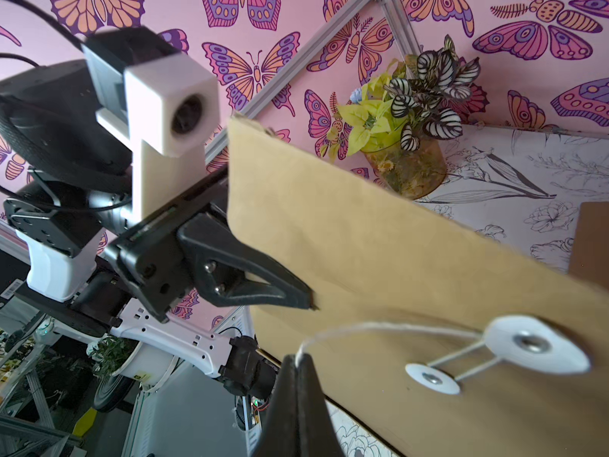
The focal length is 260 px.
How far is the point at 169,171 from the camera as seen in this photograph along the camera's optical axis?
0.14 m

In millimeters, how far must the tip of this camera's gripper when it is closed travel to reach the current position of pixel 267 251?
51

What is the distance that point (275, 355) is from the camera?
0.25 m

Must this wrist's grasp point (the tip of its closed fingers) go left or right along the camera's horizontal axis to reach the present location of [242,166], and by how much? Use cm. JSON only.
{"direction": "left", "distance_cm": 2.1}

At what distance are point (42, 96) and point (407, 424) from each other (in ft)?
1.00

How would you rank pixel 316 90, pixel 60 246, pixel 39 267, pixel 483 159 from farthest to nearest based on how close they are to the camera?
pixel 316 90 > pixel 483 159 > pixel 39 267 > pixel 60 246

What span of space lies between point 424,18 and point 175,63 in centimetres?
72.1

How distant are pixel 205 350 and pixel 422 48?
83.3 centimetres

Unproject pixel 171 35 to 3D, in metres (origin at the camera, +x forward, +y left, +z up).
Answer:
(0.537, 0.288, 0.388)

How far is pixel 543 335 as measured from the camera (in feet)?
0.23

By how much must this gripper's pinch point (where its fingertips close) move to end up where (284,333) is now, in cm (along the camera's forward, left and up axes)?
(10.2, 1.3, -2.5)

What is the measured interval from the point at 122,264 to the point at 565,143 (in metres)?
0.70

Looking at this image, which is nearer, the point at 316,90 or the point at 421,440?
the point at 421,440

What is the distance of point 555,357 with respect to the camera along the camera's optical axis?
0.235 ft

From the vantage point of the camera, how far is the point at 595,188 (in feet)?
1.38

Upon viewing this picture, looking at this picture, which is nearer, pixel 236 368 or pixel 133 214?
pixel 133 214

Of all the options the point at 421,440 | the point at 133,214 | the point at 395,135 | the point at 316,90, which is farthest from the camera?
the point at 316,90

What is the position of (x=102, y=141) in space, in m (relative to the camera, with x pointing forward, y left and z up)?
(0.168, 0.136, 0.055)

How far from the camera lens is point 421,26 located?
0.63 m

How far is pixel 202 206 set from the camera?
154 millimetres

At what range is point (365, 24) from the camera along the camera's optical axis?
64.4cm

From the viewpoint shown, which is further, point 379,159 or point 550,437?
point 379,159

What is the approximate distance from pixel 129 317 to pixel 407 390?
1.426ft

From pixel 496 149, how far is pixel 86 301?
2.720 feet

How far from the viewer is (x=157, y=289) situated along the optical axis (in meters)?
0.15

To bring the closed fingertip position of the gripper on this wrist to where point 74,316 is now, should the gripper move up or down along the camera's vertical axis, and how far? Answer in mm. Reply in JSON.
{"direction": "down", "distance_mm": 70}

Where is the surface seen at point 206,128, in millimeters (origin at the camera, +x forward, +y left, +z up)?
(124, 49, 46)
